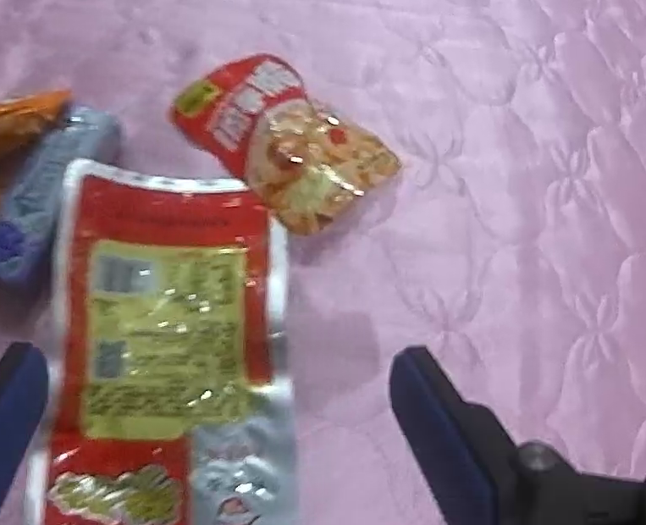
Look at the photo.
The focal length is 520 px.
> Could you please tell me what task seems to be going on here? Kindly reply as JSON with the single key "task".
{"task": "picking up packaged items from a bed or quilted surface with a gripper"}
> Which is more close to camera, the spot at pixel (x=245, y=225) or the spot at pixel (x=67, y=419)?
spot at pixel (x=67, y=419)
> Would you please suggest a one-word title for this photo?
Packets
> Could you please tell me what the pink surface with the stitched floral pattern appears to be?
A quilted fabric cover
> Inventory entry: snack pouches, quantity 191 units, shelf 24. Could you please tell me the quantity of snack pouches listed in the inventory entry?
The listed quantity is 191 units.
